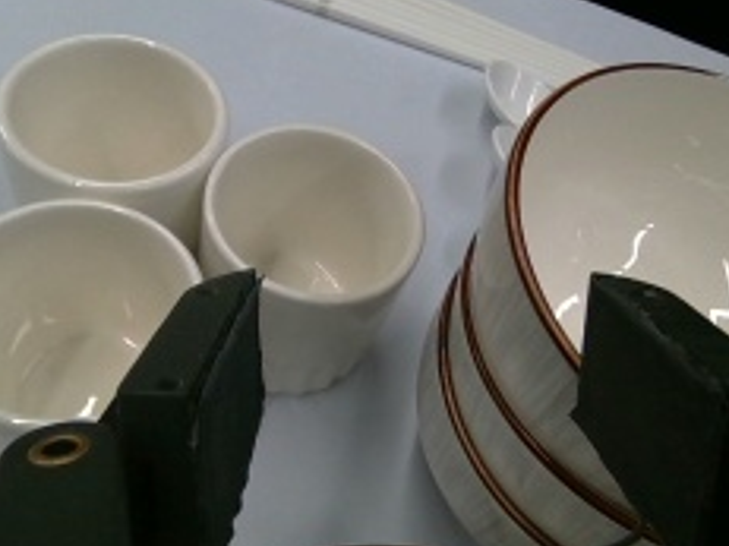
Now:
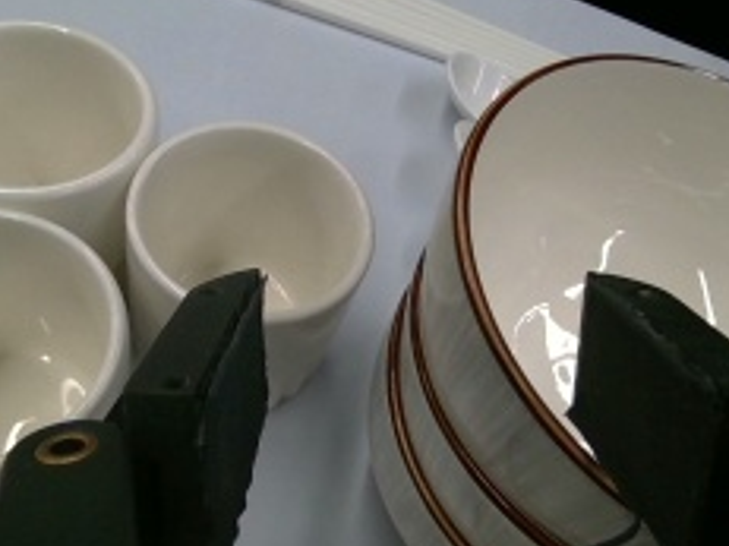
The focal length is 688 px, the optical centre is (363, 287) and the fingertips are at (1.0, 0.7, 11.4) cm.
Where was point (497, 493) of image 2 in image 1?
[540, 451]
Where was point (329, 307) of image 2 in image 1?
[382, 292]
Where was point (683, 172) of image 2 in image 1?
[709, 170]
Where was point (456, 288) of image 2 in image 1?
[505, 274]
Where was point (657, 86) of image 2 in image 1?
[685, 92]
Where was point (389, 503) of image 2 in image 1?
[436, 469]
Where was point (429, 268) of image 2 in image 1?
[479, 256]
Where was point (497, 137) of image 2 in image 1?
[540, 141]
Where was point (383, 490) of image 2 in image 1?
[430, 459]
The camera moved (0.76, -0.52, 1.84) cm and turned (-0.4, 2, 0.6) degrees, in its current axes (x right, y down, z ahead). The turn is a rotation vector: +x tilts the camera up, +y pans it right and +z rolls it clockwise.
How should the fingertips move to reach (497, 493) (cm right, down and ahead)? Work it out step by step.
Match in image 1: (540, 451)
Lens distortion: small
With the camera's turn undone = (540, 451) rotated by (0.4, -2, -0.6) degrees = (516, 443)
Shift in y = 443 - 493 = -50 px
Pixels from centre = 443 - 287 = 156 px
Depth = (focal length * move down - pixels from centre * move ahead) / shift = (688 * (-0.52) - 156 * 1.84) / (-50) = (-357.76 - 287.04) / (-50) = -644.8 / (-50) = 12.9 cm
Right of the camera = (x - centre x) * depth / focal length = (497 - 363) * 12.9 / 688 = 2.5 cm
Down from the camera = (y - centre y) * depth / focal length = (493 - 287) * 12.9 / 688 = 3.9 cm
From the fingertips = (right, down, depth) - fingertips = (2.5, 3.9, 12.9) - (1.0, 0.7, 11.4) = (1.5, 3.2, 1.5) cm
Is that point where the fingertips would close? no
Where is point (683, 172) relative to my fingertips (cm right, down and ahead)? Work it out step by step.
Match in image 1: (709, 170)
Lens distortion: small
With the camera's turn undone = (709, 170) rotated by (0.4, -2, -0.6) degrees = (679, 164)
Shift in y = 164 - 172 = -8 px, too small to triangulate
Depth: about 16.7 cm
Right of the camera = (x - centre x) * depth / focal length = (683 - 363) * 16.7 / 688 = 7.8 cm
Down from the camera = (y - centre y) * depth / focal length = (172 - 287) * 16.7 / 688 = -2.8 cm
From the fingertips = (right, down, depth) - fingertips = (7.8, -2.8, 16.7) - (1.0, 0.7, 11.4) = (6.8, -3.5, 5.3) cm
Is that point where the fingertips would close? no
